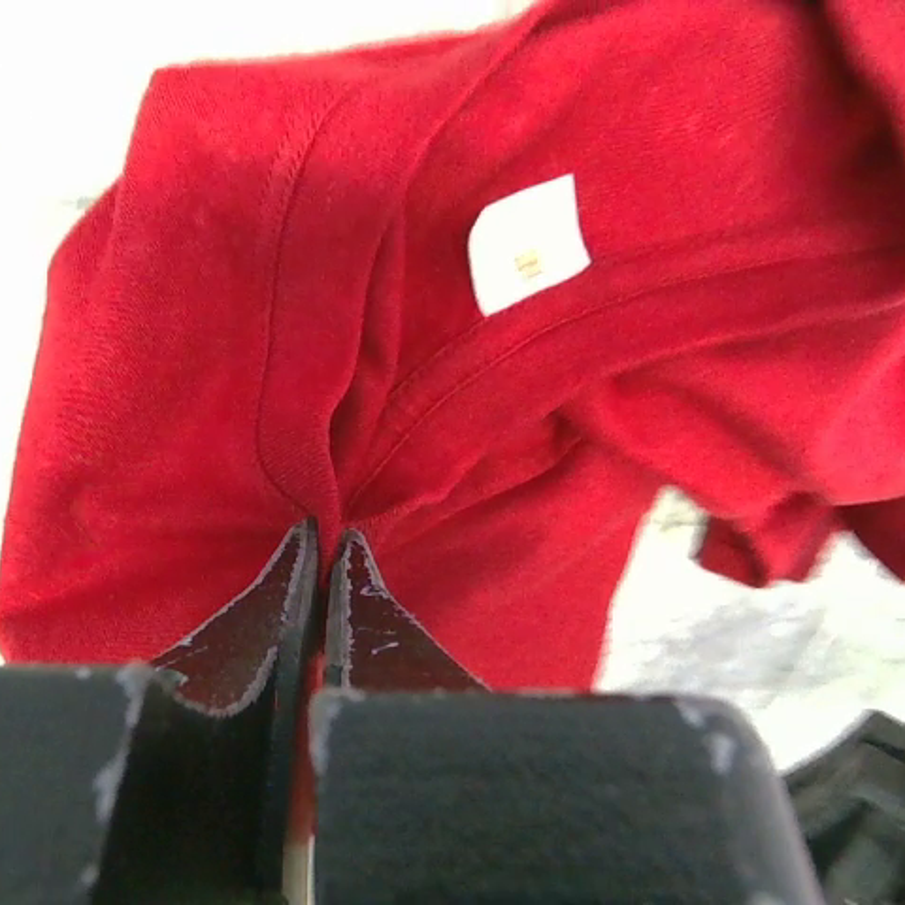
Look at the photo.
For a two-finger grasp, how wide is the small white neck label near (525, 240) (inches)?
1.0 in
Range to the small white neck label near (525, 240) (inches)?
6.4 in
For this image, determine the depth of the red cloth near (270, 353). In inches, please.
6.3 in
